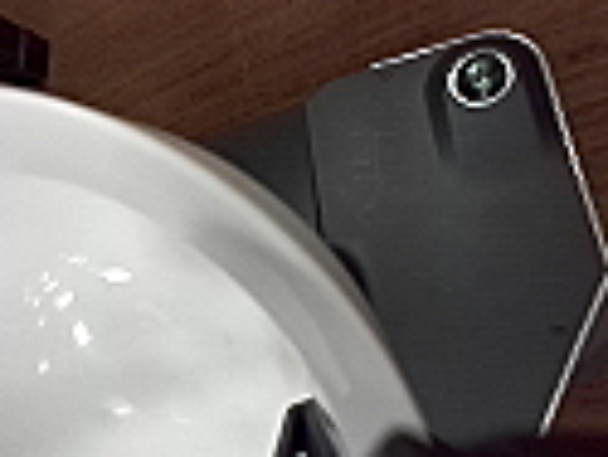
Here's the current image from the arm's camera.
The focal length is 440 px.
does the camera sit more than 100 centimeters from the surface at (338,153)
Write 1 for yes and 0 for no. 0
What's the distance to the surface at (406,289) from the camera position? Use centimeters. 41.2 centimeters
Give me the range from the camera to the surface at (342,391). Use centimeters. 11.7 centimeters
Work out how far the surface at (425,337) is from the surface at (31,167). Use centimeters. 35.0 centimeters
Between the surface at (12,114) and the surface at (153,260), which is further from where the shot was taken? the surface at (153,260)
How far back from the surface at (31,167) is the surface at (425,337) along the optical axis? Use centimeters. 27.0 centimeters
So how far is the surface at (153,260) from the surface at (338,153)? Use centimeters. 34.1 centimeters
